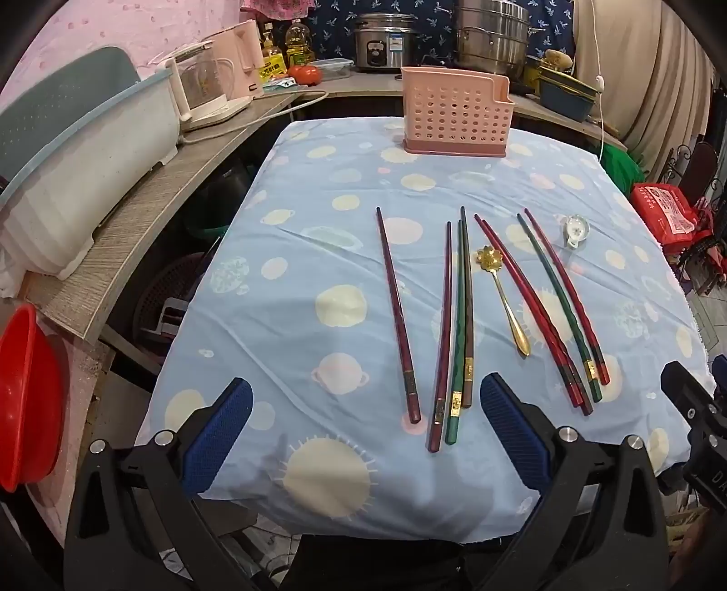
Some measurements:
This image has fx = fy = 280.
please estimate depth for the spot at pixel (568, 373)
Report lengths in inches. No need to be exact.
7 in.
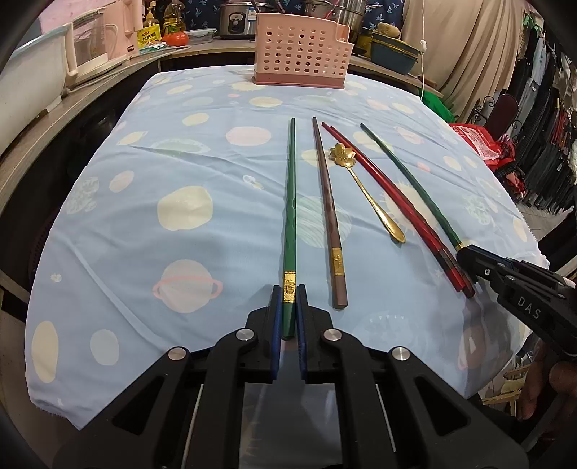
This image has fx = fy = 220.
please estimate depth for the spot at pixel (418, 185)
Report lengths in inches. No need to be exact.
8 in.
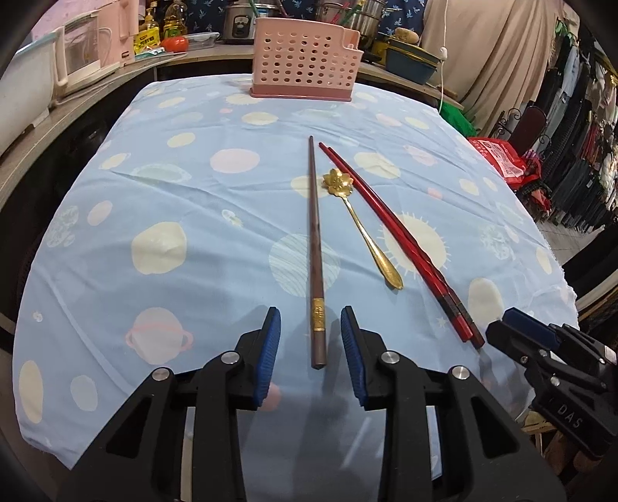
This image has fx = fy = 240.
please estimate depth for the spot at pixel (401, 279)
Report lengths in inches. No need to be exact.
6 in.
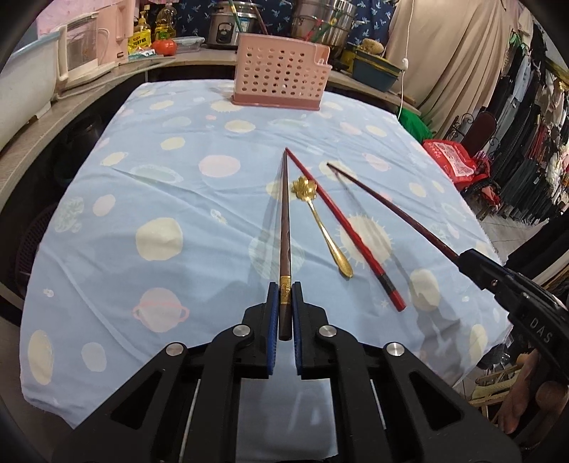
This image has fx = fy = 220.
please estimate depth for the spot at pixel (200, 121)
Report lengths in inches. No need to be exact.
12 in.
